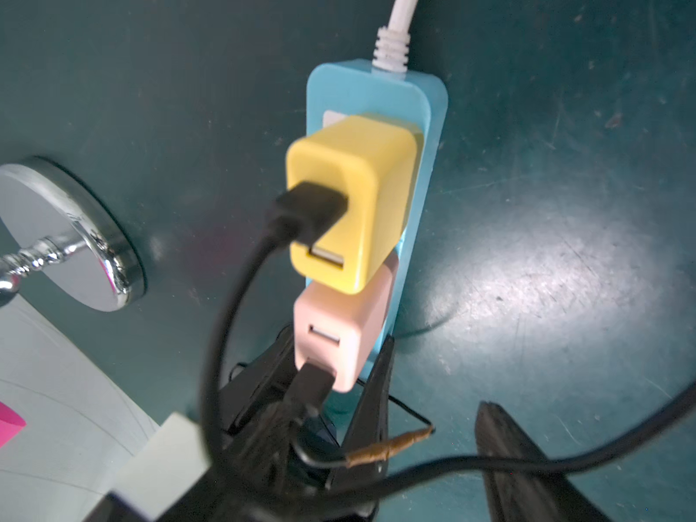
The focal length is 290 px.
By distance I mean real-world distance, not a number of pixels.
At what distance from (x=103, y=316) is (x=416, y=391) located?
1.342ft

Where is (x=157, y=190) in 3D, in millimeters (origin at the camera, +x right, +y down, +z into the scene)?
(-141, -49, 229)

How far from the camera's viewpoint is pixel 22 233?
0.986 ft

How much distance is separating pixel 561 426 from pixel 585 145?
0.16 meters

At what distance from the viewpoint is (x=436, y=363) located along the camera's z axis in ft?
0.64

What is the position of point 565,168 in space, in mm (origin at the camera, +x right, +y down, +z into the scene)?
(88, -35, 112)

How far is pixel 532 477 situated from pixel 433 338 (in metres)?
0.12

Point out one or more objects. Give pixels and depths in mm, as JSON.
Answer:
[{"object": "yellow plug", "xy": [351, 198], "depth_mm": 87}]

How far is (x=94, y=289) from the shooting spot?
0.30 meters

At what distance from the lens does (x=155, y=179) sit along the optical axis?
22.4 cm

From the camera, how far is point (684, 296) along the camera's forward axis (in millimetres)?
114

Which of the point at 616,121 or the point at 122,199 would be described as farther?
the point at 122,199

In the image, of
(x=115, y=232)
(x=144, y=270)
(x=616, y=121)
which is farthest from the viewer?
(x=144, y=270)

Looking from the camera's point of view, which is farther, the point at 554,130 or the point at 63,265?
the point at 63,265

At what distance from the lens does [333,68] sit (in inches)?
4.36

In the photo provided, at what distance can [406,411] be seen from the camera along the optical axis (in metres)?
0.23

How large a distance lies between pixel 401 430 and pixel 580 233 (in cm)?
20.2

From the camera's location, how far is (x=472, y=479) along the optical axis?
241 millimetres
